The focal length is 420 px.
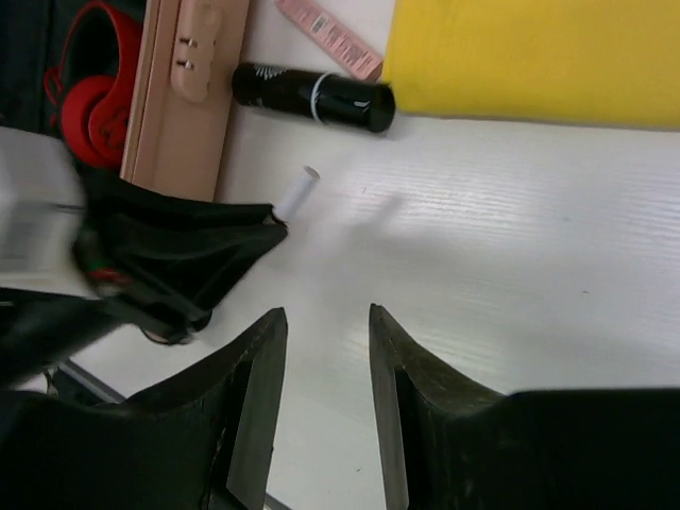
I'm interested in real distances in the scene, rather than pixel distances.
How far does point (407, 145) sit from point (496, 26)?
95mm

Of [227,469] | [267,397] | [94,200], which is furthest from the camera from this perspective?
[94,200]

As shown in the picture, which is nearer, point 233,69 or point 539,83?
point 539,83

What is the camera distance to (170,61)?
1.023 feet

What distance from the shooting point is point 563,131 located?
0.254m

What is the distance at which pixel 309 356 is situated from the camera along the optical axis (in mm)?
362

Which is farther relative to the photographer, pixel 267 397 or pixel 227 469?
pixel 267 397

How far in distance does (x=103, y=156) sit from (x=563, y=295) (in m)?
0.405

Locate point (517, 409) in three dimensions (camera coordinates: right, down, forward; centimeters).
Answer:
(1.4, 1.2, 3.2)

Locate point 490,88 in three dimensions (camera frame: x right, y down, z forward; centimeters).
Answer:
(9.0, -10.3, 25.4)

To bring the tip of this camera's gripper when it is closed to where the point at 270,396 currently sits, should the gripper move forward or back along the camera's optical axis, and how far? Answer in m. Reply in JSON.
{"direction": "back", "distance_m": 0.037}

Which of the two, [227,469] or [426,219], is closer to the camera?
[227,469]

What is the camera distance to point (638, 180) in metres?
0.234

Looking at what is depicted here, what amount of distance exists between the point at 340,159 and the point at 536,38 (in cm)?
16.2

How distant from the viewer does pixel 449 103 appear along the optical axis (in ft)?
0.896

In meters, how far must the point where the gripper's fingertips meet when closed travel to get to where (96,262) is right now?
0.116

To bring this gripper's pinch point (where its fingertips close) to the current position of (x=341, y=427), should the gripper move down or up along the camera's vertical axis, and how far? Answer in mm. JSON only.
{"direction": "down", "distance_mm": 120}

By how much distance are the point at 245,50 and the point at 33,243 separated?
1.017 feet

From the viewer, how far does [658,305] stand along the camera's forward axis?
22.8 centimetres

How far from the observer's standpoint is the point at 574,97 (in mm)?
232

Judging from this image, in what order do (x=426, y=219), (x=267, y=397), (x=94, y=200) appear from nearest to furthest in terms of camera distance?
(x=267, y=397) → (x=94, y=200) → (x=426, y=219)

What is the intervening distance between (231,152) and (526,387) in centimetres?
33.0

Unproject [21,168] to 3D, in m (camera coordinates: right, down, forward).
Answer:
(-0.110, -0.031, 0.142)

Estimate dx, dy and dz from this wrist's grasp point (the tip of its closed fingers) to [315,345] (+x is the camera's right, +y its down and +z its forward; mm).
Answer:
(-18, 56, 210)

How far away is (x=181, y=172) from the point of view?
13.96 inches

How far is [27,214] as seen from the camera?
146 millimetres

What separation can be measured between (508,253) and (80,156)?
1.257 feet
